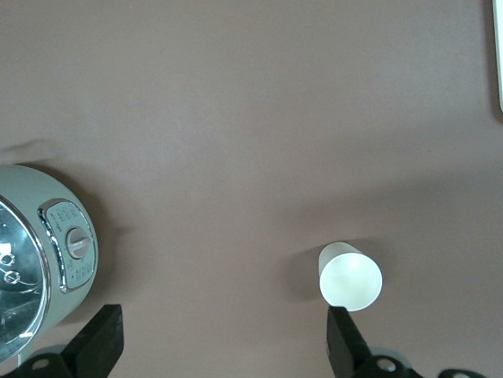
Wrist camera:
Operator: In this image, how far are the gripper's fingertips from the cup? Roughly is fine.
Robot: about 302 millimeters
